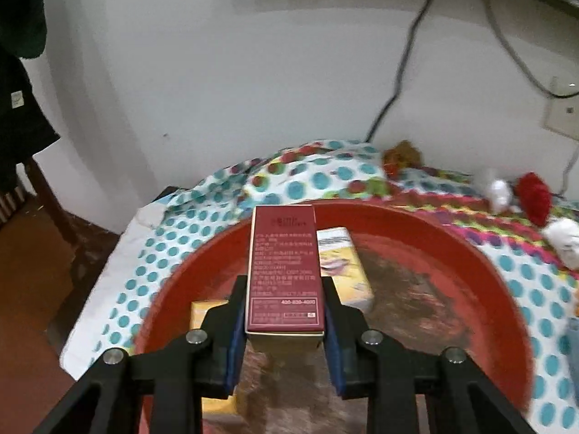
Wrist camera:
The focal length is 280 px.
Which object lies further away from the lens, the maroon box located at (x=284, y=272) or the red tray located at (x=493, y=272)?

The red tray.

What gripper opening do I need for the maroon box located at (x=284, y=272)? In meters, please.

About 0.027 meters.

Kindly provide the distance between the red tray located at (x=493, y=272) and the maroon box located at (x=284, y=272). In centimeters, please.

About 22.6 centimeters.

